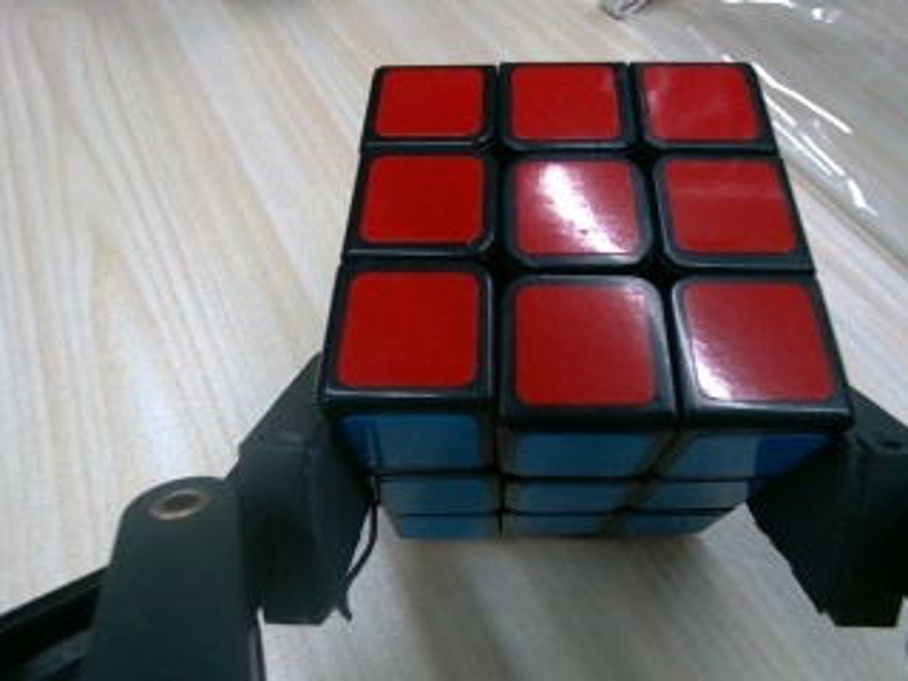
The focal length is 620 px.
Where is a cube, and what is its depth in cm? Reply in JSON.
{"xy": [585, 424], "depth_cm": 6.3}
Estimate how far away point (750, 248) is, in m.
0.074
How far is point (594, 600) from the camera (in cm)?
11.0
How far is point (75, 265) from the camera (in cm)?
14.8
